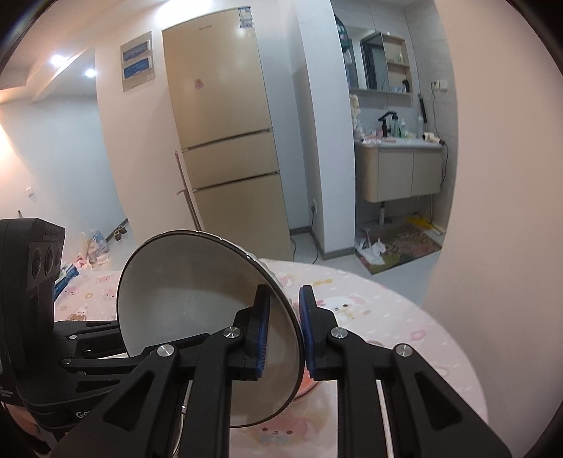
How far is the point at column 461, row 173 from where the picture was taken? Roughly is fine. Around 28 centimetres.
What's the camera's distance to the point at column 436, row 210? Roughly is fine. Its depth is about 169 centimetres.
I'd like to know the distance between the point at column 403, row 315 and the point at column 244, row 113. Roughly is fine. About 112 centimetres.
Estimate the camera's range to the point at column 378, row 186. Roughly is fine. Its depth is about 136 centimetres.
